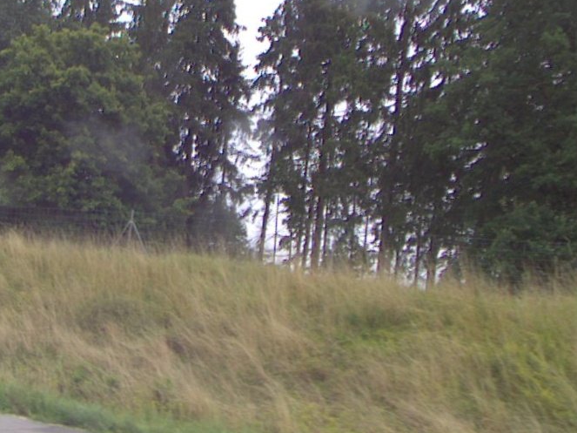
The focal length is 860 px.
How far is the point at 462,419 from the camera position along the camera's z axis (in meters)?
14.9

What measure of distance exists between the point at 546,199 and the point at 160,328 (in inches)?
829

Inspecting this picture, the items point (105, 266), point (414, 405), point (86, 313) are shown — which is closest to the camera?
point (414, 405)

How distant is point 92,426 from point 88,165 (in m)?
19.0

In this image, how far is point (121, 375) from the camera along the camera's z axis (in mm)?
15884

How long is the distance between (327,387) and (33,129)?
18175mm

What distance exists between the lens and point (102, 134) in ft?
101

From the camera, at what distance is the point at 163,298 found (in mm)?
19441

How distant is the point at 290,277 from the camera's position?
19635mm

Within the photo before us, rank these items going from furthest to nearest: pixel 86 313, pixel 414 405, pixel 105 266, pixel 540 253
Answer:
1. pixel 540 253
2. pixel 105 266
3. pixel 86 313
4. pixel 414 405

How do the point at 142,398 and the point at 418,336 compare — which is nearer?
the point at 142,398

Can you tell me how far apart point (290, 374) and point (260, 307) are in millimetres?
2354

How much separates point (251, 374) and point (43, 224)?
15528 millimetres

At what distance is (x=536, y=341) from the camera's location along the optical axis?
16.7 metres

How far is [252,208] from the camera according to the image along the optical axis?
158 feet

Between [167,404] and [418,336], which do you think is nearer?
[167,404]

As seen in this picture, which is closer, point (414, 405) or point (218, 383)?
point (414, 405)

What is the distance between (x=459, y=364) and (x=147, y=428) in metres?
6.22

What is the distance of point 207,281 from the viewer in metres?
19.5

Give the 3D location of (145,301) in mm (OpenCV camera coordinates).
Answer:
(-3201, 1830, 19253)

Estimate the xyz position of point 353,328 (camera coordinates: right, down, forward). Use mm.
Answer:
(1264, 2165, 17756)

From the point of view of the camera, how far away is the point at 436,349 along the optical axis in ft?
53.7

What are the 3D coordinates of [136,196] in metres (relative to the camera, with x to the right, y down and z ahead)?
(-5.75, -0.79, 32.47)
